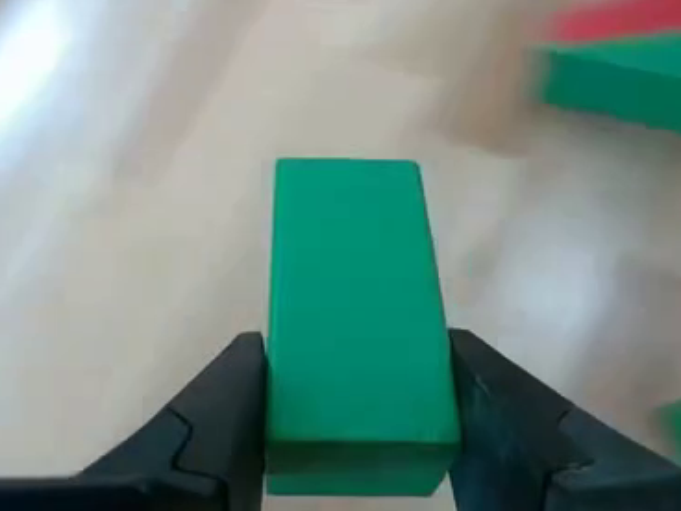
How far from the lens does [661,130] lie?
0.23m

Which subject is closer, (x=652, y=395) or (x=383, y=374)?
(x=383, y=374)

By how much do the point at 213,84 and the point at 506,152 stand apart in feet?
0.41

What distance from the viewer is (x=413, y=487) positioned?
98 mm

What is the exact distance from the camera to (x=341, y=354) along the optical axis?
0.304 feet

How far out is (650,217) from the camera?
0.22 m

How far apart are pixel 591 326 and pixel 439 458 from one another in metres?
0.14

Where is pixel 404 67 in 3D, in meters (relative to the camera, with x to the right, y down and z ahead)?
(0.025, -0.076, 0.247)

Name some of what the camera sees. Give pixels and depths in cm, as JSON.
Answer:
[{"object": "green bar block", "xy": [346, 302], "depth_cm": 9.8}]

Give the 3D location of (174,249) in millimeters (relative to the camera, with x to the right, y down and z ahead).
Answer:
(-67, -3, 236)

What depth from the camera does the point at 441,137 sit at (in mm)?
236

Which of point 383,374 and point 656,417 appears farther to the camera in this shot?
point 656,417

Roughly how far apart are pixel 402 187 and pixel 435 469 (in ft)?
0.17

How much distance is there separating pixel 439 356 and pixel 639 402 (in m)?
0.14

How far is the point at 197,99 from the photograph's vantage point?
25.6 cm

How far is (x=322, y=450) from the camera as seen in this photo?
0.09 m

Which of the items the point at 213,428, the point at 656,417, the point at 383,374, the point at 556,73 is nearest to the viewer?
the point at 213,428

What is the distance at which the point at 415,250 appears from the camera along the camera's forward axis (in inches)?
4.16
